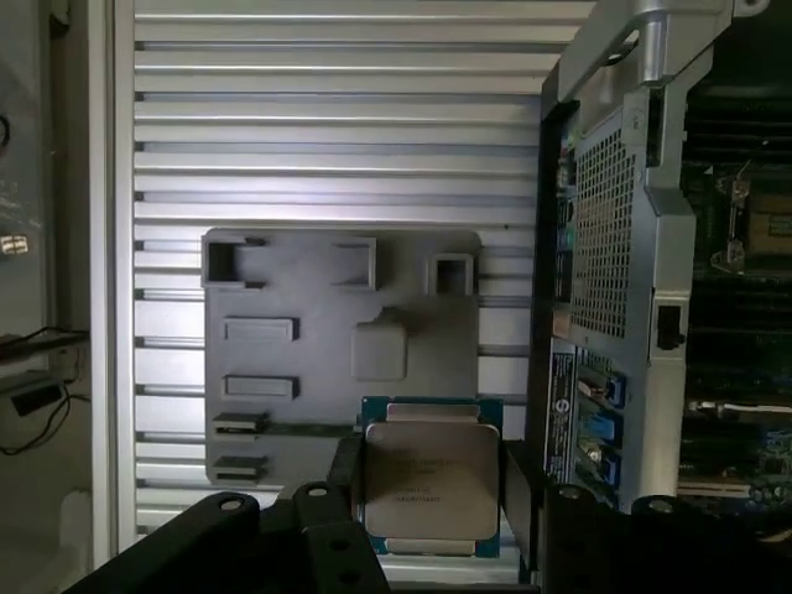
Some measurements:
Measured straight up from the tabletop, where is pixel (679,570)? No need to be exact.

approximately 0.29 m

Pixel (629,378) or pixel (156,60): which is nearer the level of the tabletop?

pixel (156,60)

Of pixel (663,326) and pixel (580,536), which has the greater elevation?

pixel (580,536)

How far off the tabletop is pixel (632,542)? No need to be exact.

approximately 0.28 m

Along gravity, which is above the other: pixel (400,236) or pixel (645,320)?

pixel (645,320)

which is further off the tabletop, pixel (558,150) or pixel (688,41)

pixel (688,41)

